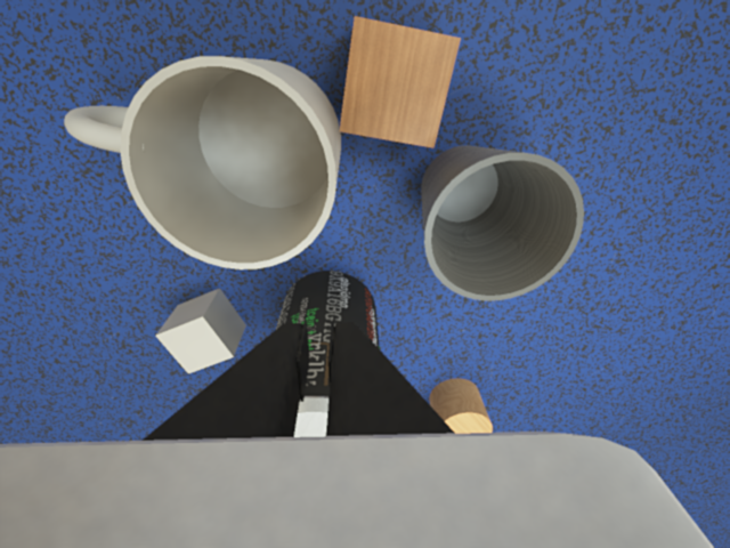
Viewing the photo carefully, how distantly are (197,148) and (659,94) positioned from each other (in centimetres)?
26.3

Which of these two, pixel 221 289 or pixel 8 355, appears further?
pixel 8 355

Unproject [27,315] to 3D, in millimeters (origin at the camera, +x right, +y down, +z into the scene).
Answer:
(-242, 30, 275)

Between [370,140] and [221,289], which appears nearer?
[370,140]

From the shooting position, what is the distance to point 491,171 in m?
0.231

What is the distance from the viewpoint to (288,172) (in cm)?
22.8

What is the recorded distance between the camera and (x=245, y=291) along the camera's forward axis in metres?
0.271

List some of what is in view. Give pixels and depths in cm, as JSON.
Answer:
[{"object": "mug", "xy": [225, 156], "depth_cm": 22.3}, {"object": "cup", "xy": [497, 220], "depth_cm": 22.9}, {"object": "cylinder", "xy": [461, 407], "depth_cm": 29.0}, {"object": "block", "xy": [397, 82], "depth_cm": 17.0}]

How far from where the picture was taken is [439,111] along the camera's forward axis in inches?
6.92

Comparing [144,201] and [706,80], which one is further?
[706,80]

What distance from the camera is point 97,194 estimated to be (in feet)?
0.771

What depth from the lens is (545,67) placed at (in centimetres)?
20.9

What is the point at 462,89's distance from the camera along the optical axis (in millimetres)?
213

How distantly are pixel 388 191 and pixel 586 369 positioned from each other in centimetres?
22.5

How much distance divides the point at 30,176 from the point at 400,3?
23.4 cm

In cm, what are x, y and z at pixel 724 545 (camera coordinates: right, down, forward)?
(42.7, 32.1, 45.5)

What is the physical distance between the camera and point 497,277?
0.197 meters

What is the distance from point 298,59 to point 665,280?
288 millimetres
